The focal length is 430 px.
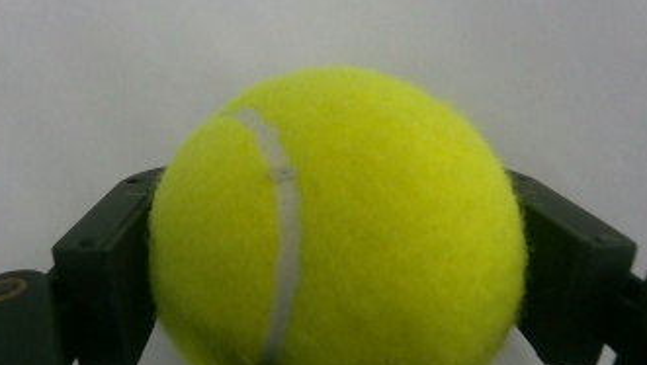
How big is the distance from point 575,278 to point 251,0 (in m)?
0.101

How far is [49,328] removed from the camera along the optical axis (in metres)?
0.058

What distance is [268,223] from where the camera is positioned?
6.4 centimetres

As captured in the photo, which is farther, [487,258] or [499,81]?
[499,81]

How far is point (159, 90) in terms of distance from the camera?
11.7cm

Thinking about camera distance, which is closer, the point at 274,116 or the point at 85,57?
the point at 274,116

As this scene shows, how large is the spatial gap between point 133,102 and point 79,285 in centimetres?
6.4

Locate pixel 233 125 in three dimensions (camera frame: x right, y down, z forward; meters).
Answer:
(-0.015, -0.010, 0.072)

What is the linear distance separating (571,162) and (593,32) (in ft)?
0.114

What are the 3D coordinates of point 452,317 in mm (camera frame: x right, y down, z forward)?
(19, 21, 65)

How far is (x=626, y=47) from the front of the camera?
0.386 ft

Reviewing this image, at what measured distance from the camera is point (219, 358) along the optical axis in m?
0.067

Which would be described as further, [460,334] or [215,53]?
[215,53]

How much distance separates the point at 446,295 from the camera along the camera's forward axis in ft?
0.212

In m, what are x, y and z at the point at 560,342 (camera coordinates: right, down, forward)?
(0.043, 0.030, 0.079)

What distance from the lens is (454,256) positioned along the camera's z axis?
6.6cm

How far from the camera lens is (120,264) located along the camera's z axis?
0.231 feet

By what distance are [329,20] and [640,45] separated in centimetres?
8.1

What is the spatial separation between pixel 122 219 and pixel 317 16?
0.076 m

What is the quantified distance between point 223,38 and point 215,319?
0.081 metres

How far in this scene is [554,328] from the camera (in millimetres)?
79
